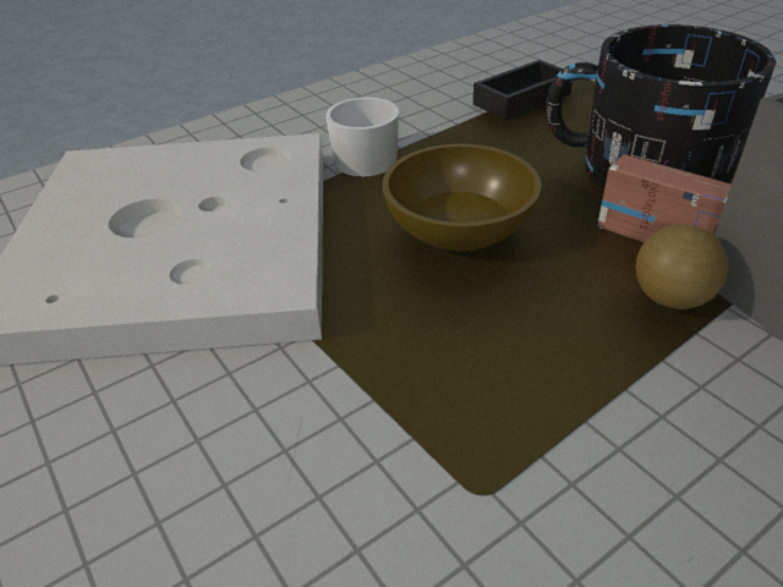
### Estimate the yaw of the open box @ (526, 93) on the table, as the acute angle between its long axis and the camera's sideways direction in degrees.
About 36°

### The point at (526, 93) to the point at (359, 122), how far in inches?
About 5.4 inches

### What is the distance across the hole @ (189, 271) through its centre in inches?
About 0.8 inches

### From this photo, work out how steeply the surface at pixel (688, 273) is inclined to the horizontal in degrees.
About 61°

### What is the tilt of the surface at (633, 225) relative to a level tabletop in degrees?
About 90°

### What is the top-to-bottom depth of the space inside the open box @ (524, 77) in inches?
About 0.6 inches

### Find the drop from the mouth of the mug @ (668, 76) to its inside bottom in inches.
About 2.8 inches

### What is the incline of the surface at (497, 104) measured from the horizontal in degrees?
About 90°

